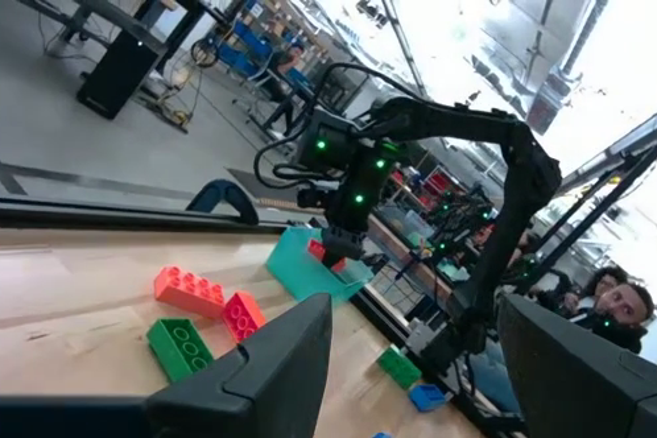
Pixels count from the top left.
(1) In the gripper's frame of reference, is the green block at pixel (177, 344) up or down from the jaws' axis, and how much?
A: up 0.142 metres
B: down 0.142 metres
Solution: B
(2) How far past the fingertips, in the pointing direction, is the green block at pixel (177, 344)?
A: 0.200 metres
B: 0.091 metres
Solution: A
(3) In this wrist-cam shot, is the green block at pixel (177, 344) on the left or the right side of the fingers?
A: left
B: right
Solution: A
